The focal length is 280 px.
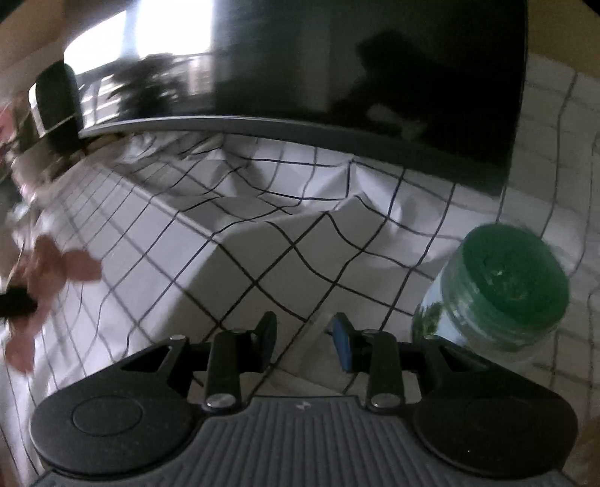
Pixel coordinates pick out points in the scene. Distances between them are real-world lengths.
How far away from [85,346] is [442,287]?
26.7cm

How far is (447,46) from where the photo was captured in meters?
0.098

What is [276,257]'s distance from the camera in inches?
7.99

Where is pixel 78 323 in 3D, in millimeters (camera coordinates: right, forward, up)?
(-204, 189, -67)

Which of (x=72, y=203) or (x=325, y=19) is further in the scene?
(x=72, y=203)

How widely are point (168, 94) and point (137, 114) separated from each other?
0.308 feet

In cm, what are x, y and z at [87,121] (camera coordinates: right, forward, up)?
(-45.7, 41.9, 28.1)

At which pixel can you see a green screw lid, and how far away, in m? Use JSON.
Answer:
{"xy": [499, 289], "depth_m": 0.103}

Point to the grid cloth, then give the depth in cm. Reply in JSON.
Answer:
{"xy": [263, 255], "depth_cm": 19.9}

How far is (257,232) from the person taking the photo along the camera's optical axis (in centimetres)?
19.9

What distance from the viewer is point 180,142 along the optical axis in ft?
1.167

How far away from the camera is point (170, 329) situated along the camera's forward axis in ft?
0.529

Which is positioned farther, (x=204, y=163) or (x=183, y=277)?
(x=204, y=163)

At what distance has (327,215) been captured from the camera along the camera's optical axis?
0.737 ft

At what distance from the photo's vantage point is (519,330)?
0.093 meters

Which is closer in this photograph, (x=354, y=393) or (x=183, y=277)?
(x=354, y=393)

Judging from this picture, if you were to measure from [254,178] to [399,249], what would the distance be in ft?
0.590

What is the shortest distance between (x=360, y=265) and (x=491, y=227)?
11.1cm

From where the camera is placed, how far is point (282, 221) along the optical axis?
208mm
